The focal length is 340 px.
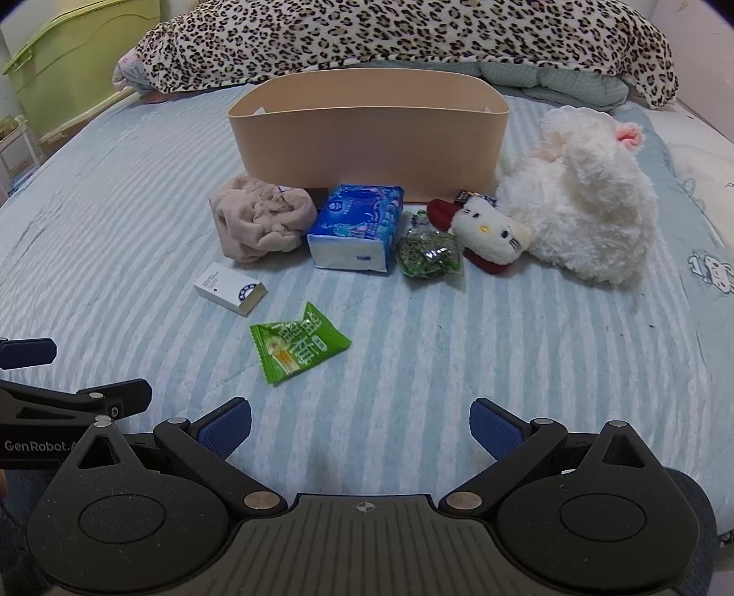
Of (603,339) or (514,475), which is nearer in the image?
(514,475)

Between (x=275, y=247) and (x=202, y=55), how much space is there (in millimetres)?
796

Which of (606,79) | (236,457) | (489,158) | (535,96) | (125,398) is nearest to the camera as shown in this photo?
(125,398)

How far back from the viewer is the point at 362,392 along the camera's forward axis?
0.234 meters

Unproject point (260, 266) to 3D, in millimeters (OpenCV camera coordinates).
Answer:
(-98, -51, 303)

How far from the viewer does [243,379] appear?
0.241m

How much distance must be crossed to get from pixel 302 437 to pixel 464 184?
0.284m

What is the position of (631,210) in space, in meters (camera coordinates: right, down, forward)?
(0.211, -0.089, 0.203)

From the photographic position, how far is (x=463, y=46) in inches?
20.90

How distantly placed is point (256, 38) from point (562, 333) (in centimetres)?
86.7

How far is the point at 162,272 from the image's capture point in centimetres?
30.8

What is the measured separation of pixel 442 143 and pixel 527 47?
536mm

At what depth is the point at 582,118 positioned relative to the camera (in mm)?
253

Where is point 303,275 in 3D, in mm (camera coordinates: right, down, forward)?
(-54, -40, 294)

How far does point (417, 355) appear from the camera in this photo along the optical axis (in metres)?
0.247

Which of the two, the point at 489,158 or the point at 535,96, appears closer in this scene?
the point at 489,158

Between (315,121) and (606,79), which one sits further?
(606,79)

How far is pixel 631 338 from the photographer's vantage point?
24.2 centimetres

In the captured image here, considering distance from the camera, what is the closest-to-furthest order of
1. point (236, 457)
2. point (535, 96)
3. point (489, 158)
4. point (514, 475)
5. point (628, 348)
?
point (514, 475), point (236, 457), point (628, 348), point (489, 158), point (535, 96)

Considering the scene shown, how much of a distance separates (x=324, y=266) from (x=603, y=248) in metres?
0.248

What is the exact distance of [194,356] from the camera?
251 mm

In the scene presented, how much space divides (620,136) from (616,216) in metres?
0.153

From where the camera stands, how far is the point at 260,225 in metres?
0.265
